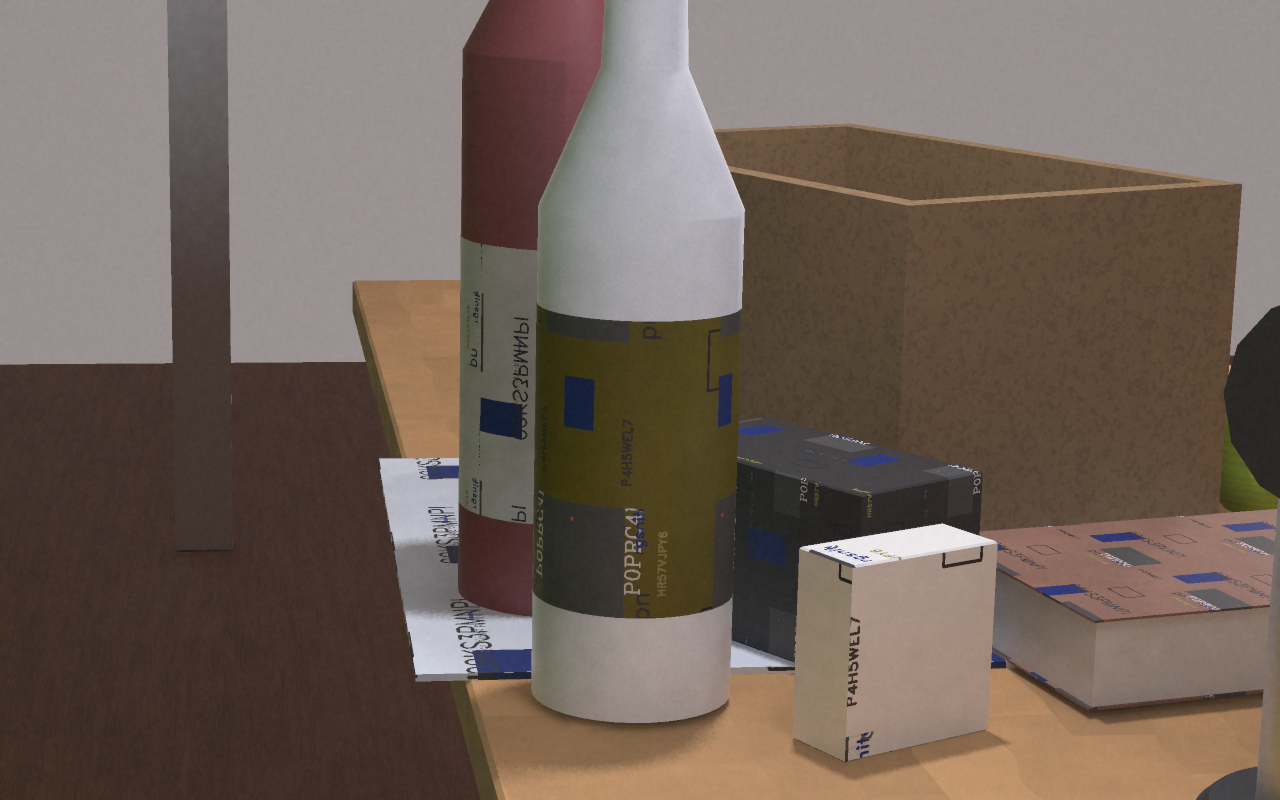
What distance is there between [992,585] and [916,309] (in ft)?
0.643

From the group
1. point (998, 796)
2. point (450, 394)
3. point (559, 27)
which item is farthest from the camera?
point (450, 394)

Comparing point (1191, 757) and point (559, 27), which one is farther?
point (559, 27)

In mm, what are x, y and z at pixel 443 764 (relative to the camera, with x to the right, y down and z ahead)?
(-243, 451, 3140)

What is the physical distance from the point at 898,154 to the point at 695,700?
1.699ft

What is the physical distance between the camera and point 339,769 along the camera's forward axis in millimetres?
3114

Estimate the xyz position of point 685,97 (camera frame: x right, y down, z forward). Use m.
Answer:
(0.016, -0.109, 0.911)

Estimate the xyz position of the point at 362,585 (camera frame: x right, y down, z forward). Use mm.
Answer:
(-428, 286, 3912)

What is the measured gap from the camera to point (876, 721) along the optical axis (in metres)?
0.909

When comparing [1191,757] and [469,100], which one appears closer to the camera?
[1191,757]

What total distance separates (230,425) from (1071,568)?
313.3 cm

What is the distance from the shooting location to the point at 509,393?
104.8cm

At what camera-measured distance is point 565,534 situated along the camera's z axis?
3.046ft

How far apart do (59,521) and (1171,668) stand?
348.5 cm

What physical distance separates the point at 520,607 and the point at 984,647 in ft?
0.721

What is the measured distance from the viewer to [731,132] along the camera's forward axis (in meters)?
1.375

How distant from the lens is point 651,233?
0.896 metres

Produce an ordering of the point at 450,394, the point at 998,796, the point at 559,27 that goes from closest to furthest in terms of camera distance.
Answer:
the point at 998,796
the point at 559,27
the point at 450,394

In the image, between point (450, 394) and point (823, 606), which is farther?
point (450, 394)

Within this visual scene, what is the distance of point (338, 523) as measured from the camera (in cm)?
427.7

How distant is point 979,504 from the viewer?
1014 mm

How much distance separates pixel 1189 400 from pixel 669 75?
39.7cm

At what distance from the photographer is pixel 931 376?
1106mm
